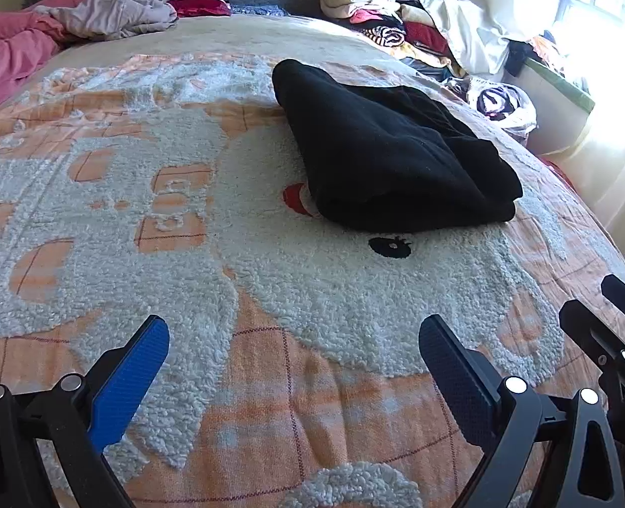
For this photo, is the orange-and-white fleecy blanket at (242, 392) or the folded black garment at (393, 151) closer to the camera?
the orange-and-white fleecy blanket
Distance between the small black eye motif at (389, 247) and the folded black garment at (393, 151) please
6.7cm
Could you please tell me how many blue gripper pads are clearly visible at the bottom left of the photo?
There is one blue pad at the bottom left.
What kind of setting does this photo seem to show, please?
A bedroom, on a bed
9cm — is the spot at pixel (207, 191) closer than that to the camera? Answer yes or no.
no
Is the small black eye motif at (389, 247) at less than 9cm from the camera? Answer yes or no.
no
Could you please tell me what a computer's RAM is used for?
Temporarily holding data in use
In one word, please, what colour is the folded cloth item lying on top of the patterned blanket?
Black
